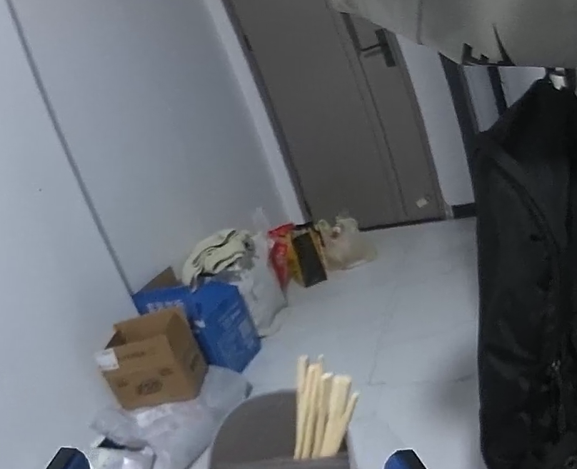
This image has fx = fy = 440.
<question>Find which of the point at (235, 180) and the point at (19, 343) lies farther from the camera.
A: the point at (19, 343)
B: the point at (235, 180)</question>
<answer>B</answer>
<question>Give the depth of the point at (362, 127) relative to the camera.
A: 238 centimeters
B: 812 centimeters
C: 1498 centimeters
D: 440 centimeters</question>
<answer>A</answer>
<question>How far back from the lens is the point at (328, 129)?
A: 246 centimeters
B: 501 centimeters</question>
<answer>A</answer>
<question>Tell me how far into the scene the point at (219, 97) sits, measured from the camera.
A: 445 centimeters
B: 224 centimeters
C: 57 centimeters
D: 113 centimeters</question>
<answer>B</answer>
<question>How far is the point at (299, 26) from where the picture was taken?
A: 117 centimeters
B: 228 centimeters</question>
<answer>B</answer>
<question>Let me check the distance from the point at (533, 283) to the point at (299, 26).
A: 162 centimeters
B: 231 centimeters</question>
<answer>B</answer>
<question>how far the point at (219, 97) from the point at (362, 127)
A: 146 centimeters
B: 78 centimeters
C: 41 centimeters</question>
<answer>B</answer>
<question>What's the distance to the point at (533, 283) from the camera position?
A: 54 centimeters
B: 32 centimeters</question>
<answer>B</answer>
